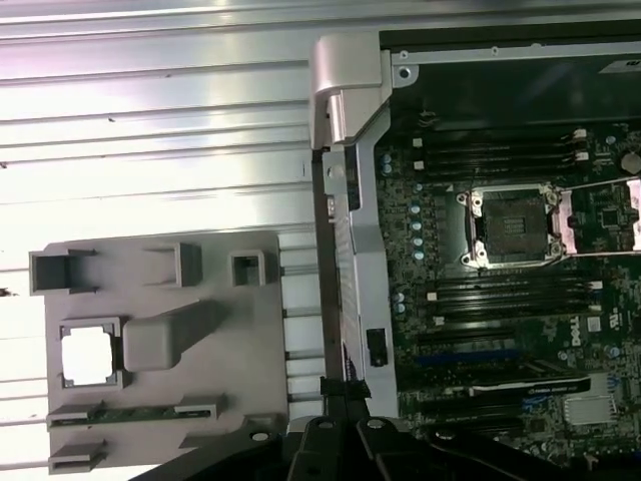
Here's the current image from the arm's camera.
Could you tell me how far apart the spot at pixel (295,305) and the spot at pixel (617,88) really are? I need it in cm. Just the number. 31.0
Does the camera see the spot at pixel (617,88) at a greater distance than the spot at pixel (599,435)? no
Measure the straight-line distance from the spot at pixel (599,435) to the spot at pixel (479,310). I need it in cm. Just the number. 16.0
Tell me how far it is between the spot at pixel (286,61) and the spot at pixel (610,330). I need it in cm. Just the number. 39.5
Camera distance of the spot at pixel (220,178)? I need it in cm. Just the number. 37.7
